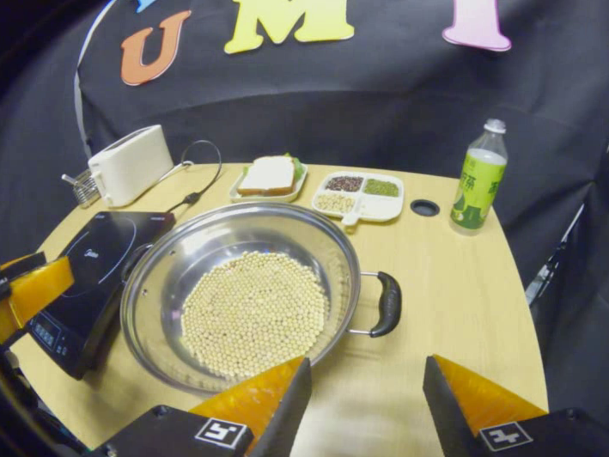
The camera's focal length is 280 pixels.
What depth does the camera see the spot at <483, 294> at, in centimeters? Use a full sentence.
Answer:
In this image, the depth of the spot at <483, 294> is roughly 29.3 centimeters.
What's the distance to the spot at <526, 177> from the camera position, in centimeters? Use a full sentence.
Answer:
In this image, the depth of the spot at <526, 177> is roughly 57.5 centimeters.
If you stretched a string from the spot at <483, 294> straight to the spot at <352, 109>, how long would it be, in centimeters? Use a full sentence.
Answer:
In the real scene, the spot at <483, 294> and the spot at <352, 109> are separated by 58.8 centimeters, point to point.
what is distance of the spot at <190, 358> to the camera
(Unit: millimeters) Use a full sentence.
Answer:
From where the picture was taken, the spot at <190, 358> is about 262 millimeters away.
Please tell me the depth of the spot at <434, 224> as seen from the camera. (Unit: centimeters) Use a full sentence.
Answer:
The spot at <434, 224> appears at a camera distance of 42.8 centimeters.
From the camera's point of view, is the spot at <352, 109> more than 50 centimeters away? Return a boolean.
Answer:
true
